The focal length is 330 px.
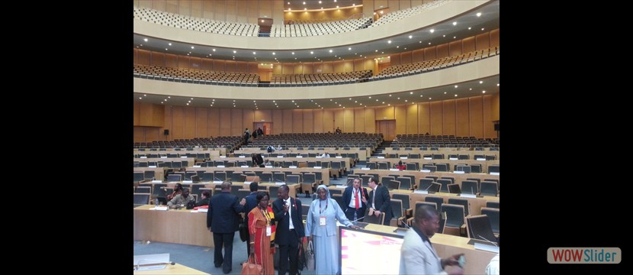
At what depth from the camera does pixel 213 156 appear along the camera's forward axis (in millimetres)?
17359

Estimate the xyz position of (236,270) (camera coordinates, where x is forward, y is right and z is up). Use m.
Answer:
(5.07, -1.24, -2.07)

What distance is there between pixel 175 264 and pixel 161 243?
11.5ft

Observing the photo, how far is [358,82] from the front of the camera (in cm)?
2270

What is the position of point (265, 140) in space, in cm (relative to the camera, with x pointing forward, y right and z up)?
(2316, -365, -19)

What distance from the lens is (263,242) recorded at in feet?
14.6

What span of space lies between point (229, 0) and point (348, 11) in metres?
11.2

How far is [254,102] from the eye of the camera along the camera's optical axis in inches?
997

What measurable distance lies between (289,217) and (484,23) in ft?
63.0

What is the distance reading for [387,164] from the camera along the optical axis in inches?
472

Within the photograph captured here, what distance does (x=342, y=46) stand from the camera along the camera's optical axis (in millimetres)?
23391

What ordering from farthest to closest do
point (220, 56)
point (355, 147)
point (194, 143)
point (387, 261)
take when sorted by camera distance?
1. point (220, 56)
2. point (194, 143)
3. point (355, 147)
4. point (387, 261)

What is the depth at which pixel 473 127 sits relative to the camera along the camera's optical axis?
2314 cm

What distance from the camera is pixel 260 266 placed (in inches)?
159

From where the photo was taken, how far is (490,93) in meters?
21.7

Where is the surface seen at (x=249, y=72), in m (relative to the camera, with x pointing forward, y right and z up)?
(29.52, -6.04, 5.90)

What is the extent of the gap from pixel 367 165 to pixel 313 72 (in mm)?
18432

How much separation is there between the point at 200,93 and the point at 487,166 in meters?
18.3

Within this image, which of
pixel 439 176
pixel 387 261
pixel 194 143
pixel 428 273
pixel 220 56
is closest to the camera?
pixel 428 273

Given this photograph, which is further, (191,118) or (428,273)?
(191,118)

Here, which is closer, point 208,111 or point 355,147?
point 355,147

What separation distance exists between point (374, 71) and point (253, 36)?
10701mm

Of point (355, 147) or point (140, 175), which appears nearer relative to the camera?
point (140, 175)
